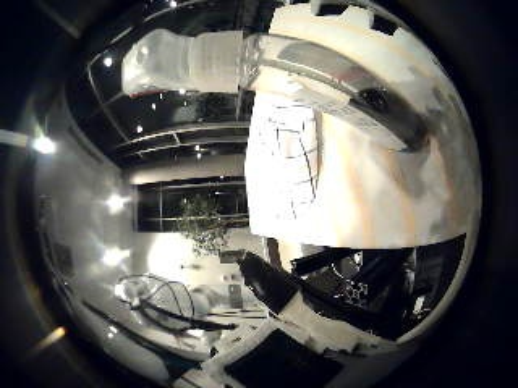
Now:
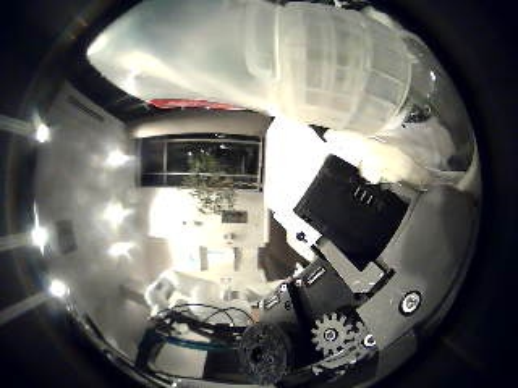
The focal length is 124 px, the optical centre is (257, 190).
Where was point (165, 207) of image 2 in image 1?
[163, 252]
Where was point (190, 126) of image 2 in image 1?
[180, 173]
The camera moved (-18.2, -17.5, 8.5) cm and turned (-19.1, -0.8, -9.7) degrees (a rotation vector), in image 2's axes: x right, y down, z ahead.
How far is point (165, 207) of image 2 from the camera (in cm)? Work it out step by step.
In image 1: (163, 252)
Lens distortion: too large to triangulate
Depth ~ 271.7 cm
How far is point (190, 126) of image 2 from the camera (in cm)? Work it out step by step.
In image 1: (180, 173)
Lens distortion: too large to triangulate
Depth ~ 208.1 cm
